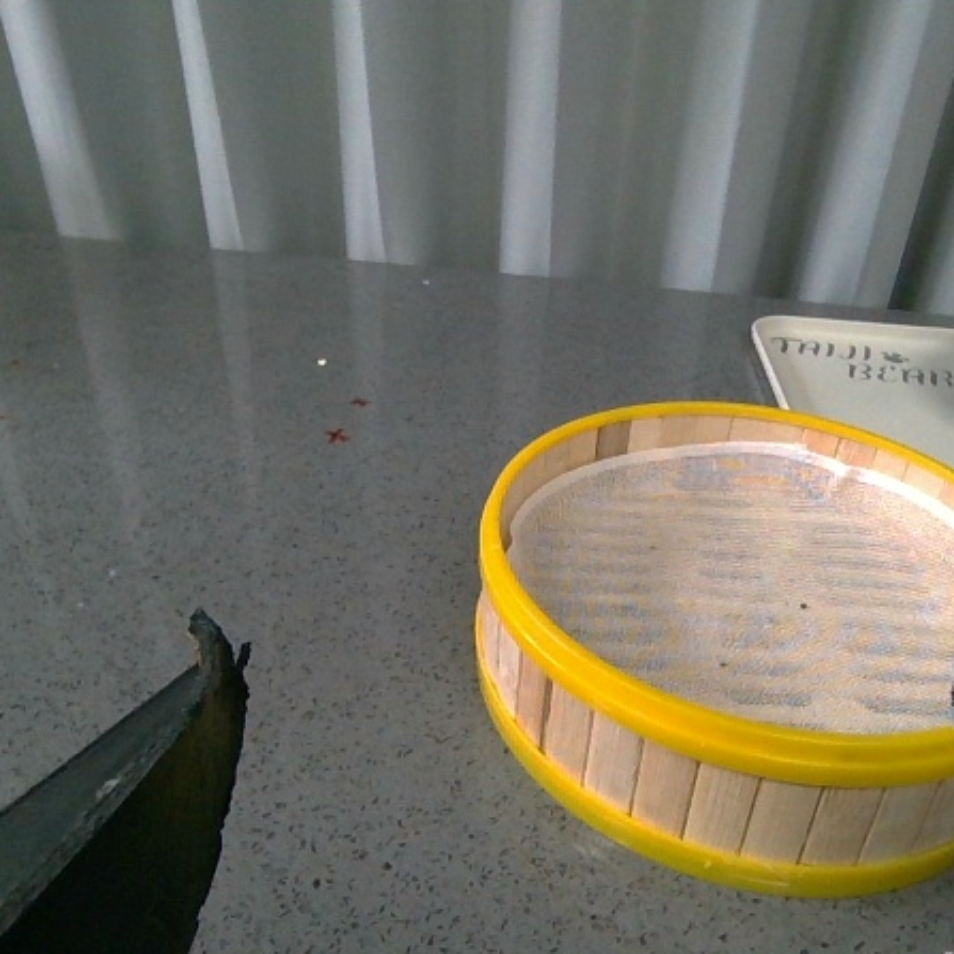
Aligning the TCP with the round wooden steamer basket @ <733, 799> requires a shift to the right.
Ignoring sideways offset, the round wooden steamer basket @ <733, 799> is ahead of the fingertips along the gripper's pointing direction by 9.5 cm.
